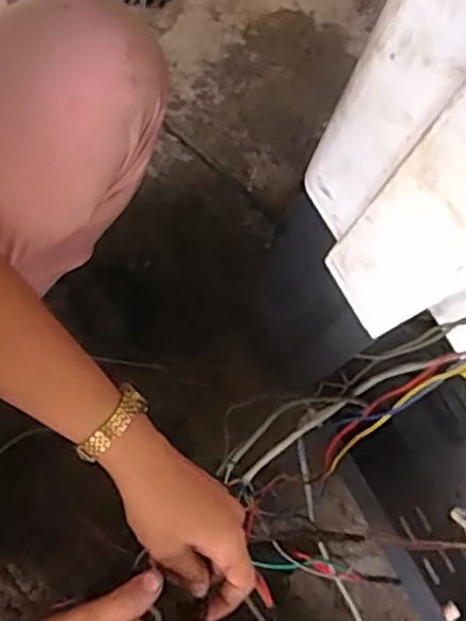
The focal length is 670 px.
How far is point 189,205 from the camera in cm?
83.8

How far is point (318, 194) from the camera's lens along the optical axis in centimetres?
46.8

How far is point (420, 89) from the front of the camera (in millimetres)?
322

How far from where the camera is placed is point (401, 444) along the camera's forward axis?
73.0 centimetres

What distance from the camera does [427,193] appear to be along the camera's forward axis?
0.324 metres

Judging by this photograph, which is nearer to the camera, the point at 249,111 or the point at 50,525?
the point at 50,525

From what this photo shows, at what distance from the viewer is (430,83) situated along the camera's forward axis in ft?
1.034

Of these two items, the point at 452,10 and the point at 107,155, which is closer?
the point at 452,10

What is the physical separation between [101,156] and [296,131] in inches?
19.78

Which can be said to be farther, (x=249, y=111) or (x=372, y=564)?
(x=249, y=111)

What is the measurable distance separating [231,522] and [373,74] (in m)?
0.302

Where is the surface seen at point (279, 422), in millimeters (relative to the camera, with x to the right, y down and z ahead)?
(42, 107, 672)

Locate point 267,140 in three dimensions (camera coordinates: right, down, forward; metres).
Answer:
(0.042, -0.219, 0.860)

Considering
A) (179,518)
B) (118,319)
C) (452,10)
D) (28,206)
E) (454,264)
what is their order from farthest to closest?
(118,319), (179,518), (28,206), (454,264), (452,10)

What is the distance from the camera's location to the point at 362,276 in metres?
0.434

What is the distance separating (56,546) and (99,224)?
391 mm

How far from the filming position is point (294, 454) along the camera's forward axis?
67.7 centimetres

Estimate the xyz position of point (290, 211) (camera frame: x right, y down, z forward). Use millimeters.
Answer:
(69, -124, 840)

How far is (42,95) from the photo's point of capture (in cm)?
36.8

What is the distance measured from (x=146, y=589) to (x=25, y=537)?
0.329m

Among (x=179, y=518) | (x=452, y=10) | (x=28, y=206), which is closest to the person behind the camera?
(x=452, y=10)

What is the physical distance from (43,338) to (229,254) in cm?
43.9

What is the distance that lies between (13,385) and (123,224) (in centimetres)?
42.2
